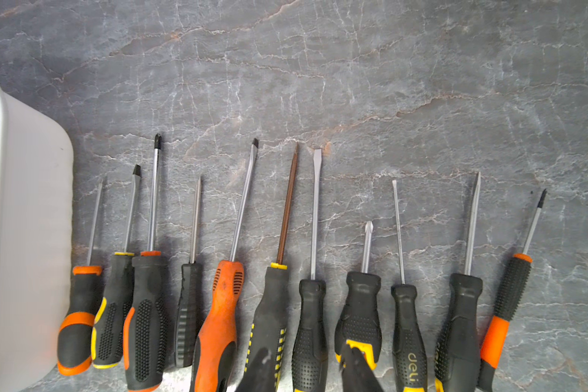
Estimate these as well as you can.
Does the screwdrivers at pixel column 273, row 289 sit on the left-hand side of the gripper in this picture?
Yes
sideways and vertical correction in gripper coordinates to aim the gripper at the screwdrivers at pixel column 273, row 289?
Aligning the claw with the screwdrivers at pixel column 273, row 289 in the tool frame takes 2.5 cm to the left and 4.1 cm down.
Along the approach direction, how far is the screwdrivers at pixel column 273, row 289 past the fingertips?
Along the gripper's pointing direction, the screwdrivers at pixel column 273, row 289 lies ahead of the fingertips by 8.6 cm.
